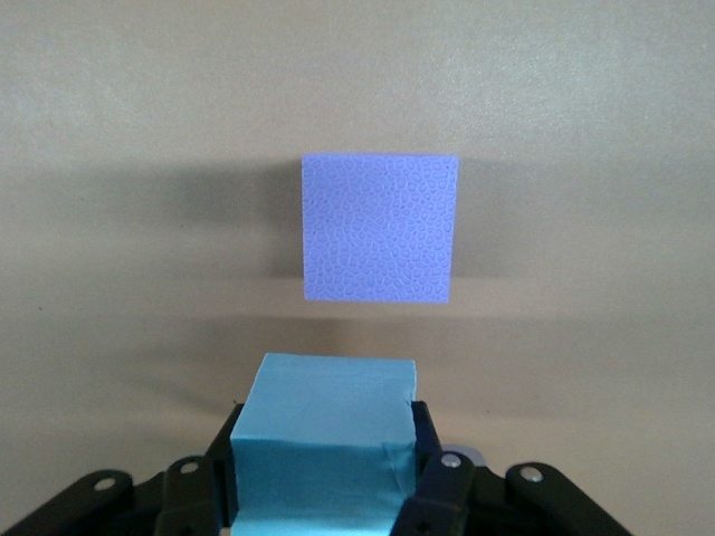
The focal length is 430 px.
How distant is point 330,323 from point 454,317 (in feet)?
0.230

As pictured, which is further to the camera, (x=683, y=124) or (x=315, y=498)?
(x=683, y=124)

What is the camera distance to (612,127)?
0.211m

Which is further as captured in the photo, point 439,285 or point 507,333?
point 507,333

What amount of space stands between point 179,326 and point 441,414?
6.50 inches

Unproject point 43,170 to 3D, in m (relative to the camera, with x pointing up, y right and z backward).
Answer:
(0.053, -0.170, -0.230)

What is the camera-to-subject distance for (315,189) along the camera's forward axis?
166mm

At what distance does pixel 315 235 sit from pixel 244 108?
0.091m

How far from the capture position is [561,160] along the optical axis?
216 mm

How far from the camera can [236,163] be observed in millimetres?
224

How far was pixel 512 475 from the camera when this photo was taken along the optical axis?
0.111 m

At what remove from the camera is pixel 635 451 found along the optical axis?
0.863 ft

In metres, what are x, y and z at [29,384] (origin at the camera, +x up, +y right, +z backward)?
(-0.072, -0.207, -0.268)

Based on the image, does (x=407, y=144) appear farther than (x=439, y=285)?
Yes

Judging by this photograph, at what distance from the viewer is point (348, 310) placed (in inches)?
9.62

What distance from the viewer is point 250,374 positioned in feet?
0.850

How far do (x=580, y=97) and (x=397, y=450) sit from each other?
0.185 meters

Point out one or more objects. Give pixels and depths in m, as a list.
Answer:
- matte sky-blue block [325,448]: 0.131 m
